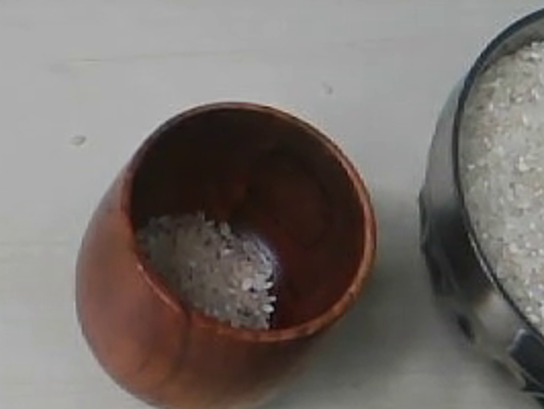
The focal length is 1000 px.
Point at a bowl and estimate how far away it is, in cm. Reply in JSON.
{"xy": [444, 248], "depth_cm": 28.9}
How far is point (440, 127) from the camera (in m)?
0.302
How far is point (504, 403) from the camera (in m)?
0.330
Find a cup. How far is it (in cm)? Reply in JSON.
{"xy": [123, 309], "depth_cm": 24.7}
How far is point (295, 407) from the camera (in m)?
0.315
